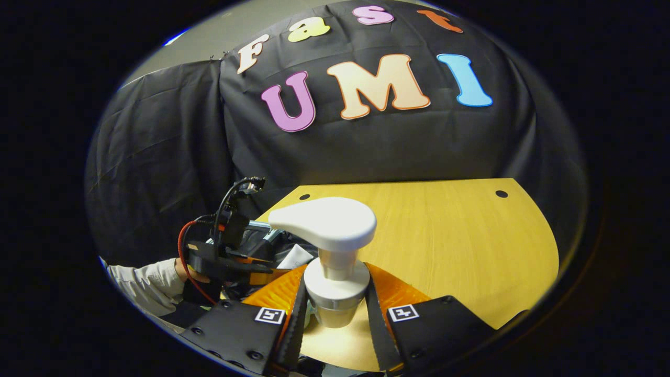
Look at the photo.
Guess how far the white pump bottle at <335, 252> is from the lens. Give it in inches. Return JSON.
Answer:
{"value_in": 3.1}
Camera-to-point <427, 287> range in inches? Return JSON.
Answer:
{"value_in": 10.1}
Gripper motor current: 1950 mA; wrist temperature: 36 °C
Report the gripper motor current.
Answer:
1950 mA
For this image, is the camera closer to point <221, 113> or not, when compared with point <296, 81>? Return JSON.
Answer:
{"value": false}
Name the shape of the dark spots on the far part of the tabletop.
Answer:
Round
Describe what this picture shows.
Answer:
A fisheye view shows a gripper holding a white pump dispenser over a light wooden table, with another handheld device and a person's arm at the left and colorful letters on a black cloth behind.
